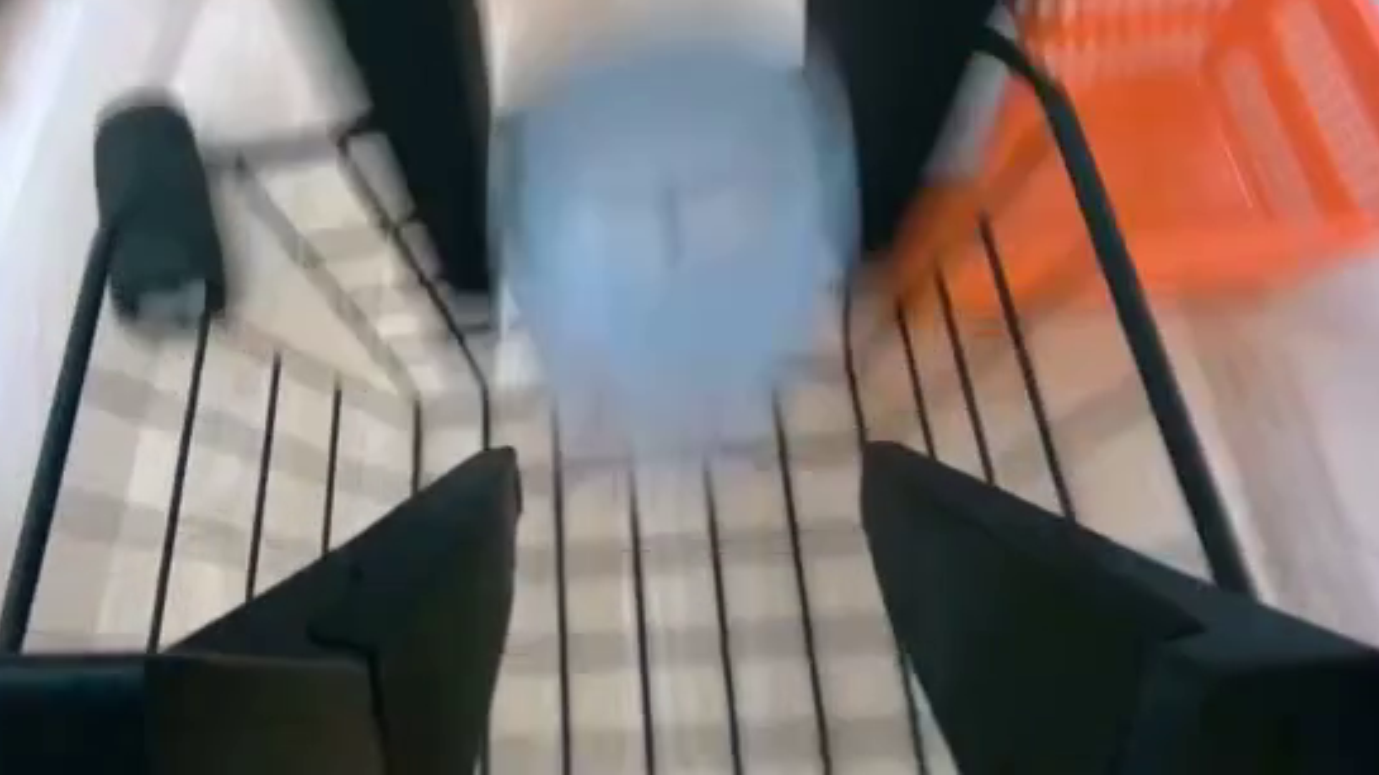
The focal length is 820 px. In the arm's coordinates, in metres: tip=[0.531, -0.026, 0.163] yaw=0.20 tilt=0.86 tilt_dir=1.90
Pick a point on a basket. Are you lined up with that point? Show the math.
Basket: pixel (1208, 36)
Going straight down, the gripper lands at: (692, 469)
Offset right in the picture ≈ 0.177 m
Offset up in the picture ≈ 0.185 m
Picture right, in the arm's axes = (cos(yaw), sin(yaw)) = (cos(0.20), sin(0.20)) = (0.980, 0.199)
Picture up, in the arm's axes = (-sin(yaw), cos(yaw)) = (-0.199, 0.980)
Move = offset right * picture right + offset up * picture up = 0.177 * (0.980, 0.199) + 0.185 * (-0.199, 0.980) = (0.137, 0.217) m
New position = tip + move = (0.531, -0.026) + (0.137, 0.217) = (0.668, 0.191) m
Length of the move = sqrt(0.137^2 + 0.217^2) = 0.257 m
Lined up (within 0.02 m)? 0.257 >= 0.02, so no
